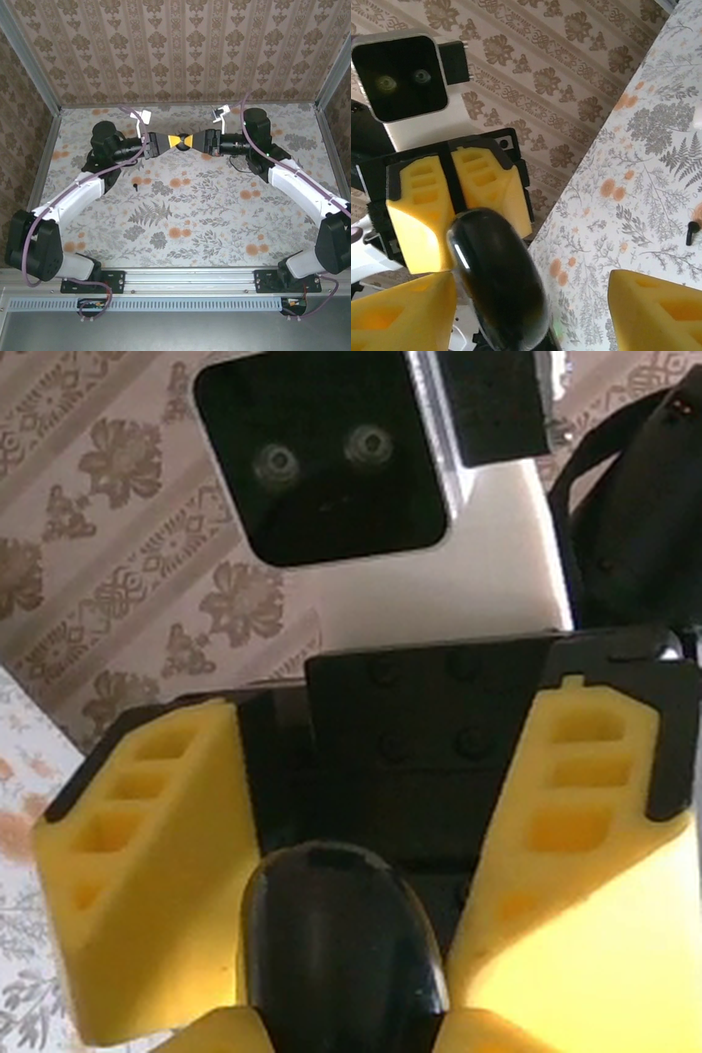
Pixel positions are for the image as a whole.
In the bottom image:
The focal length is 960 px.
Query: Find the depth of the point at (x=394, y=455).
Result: 16.9 cm
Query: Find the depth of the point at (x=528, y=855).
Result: 12.0 cm
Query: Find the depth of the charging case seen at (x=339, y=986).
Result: 8.8 cm
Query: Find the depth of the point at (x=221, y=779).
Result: 16.6 cm
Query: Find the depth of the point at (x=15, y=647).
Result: 77.8 cm
